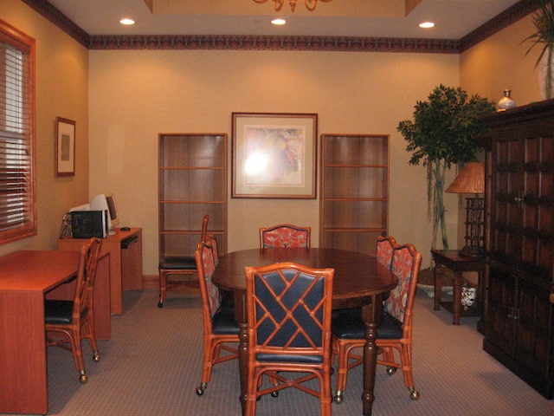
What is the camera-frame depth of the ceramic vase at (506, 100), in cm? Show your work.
Edge pixels: (505, 89), (505, 110)
Actual size across the view ≈ 16.3 cm
Apparent size = 110 - 89 = 21 px
Focal length ≈ 560 px
Distance = focal length * actual size / apparent size = 560 * 16.3 / 21 = 434.7 cm
